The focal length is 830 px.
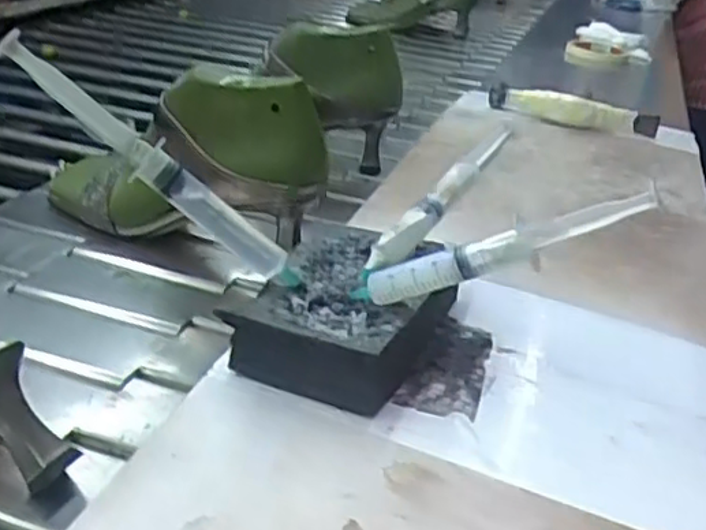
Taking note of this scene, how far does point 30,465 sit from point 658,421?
0.968ft

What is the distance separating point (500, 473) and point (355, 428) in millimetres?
65

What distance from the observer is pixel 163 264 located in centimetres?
61.3

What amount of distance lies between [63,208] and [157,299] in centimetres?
15.1

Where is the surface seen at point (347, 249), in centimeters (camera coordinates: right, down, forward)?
(-0.3, -0.9, 45.6)

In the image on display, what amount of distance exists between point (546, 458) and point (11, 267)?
0.40m

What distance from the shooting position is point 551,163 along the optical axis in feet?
2.32

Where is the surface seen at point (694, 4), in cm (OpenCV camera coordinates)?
(91.3, -69.6, 221.2)

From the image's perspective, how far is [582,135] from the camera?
2.713ft

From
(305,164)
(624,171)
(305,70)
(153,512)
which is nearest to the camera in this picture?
(153,512)

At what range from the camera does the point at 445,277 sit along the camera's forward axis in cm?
38.5

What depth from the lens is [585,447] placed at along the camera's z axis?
0.38 m

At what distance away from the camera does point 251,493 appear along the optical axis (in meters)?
0.33

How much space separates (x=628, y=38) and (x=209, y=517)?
3.977 ft

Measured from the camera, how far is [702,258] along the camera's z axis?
593 mm

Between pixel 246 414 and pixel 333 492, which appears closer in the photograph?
pixel 333 492

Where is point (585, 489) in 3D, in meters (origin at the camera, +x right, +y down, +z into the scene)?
(0.097, 0.094, 0.349)

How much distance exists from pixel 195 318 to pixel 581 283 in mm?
248

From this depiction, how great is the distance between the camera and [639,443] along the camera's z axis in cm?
38.2

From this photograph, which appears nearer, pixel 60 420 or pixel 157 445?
pixel 157 445

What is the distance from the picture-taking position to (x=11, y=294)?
547 mm

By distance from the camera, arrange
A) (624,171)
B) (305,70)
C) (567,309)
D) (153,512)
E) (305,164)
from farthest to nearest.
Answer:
(305,70), (624,171), (305,164), (567,309), (153,512)

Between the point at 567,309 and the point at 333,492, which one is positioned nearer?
the point at 333,492
